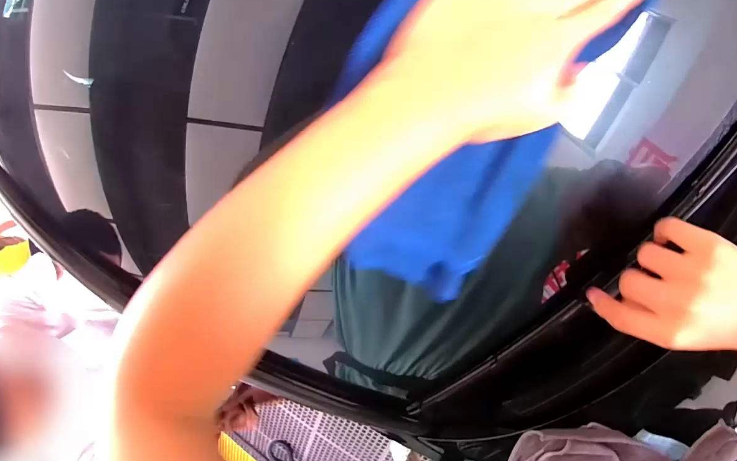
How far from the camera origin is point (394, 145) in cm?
19.2

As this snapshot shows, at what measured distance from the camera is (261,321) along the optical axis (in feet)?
0.67

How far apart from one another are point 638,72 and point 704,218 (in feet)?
4.83

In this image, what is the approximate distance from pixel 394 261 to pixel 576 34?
0.20m

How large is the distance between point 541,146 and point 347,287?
37.8 cm

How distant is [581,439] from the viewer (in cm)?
30.0

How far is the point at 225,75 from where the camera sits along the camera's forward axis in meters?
1.27

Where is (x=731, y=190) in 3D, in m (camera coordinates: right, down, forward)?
(0.341, -0.040, 0.239)

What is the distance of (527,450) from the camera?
0.35 metres

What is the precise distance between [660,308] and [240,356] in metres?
0.27

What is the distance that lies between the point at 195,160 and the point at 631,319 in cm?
144.0

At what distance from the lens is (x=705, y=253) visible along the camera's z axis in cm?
17.7

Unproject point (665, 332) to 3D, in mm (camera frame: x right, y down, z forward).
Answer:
(191, 70, 189)

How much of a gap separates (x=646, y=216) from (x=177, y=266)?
33.7 centimetres

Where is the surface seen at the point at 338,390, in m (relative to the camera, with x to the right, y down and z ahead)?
(-0.039, 0.174, 0.397)

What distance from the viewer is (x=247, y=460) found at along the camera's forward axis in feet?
7.87

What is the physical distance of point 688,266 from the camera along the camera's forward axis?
187mm

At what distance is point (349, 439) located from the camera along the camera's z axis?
194.5cm
